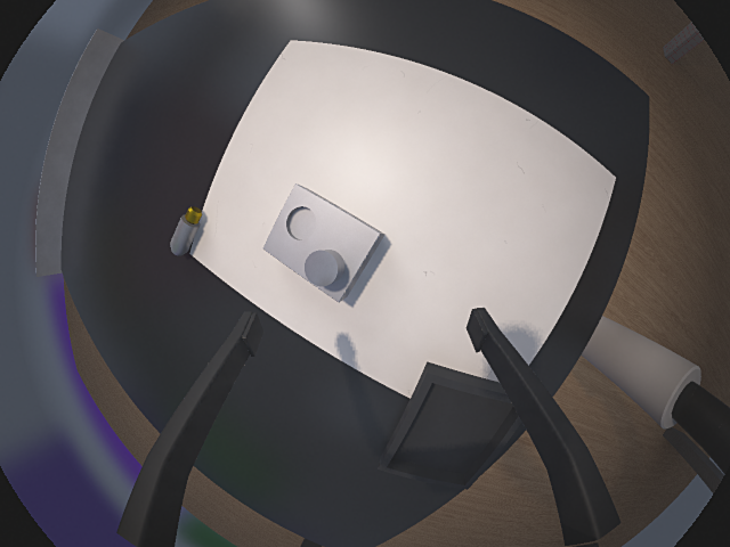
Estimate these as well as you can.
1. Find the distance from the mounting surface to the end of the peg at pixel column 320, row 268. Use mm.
15
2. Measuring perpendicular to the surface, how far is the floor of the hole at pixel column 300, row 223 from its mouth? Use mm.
5
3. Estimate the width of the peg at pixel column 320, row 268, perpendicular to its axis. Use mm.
24
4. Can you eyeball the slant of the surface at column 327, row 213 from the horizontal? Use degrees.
0
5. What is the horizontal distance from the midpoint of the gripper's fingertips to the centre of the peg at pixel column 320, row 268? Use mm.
44
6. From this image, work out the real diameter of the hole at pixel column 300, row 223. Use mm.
25
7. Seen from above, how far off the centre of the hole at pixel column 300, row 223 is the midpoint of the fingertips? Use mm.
80
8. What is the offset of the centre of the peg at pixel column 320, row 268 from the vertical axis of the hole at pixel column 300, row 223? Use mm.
38
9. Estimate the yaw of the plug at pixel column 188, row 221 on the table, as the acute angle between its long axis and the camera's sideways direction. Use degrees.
49
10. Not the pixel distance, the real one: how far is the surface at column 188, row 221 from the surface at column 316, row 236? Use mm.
147
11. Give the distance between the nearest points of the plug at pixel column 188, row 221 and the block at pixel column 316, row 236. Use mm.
95
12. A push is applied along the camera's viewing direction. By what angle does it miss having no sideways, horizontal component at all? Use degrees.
15
